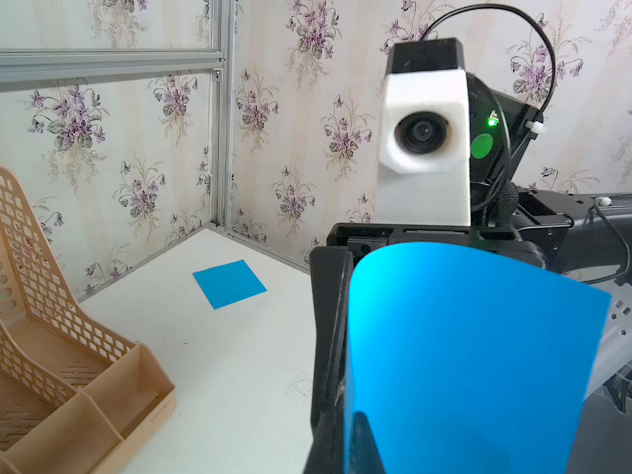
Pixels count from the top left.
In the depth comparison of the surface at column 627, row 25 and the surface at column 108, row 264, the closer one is the surface at column 627, row 25.
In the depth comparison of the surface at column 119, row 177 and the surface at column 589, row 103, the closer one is the surface at column 589, row 103.
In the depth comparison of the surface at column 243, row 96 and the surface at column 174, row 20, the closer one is the surface at column 174, row 20.
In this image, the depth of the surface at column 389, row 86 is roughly 0.141 meters.
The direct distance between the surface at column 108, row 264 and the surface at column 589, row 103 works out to 0.963 meters.
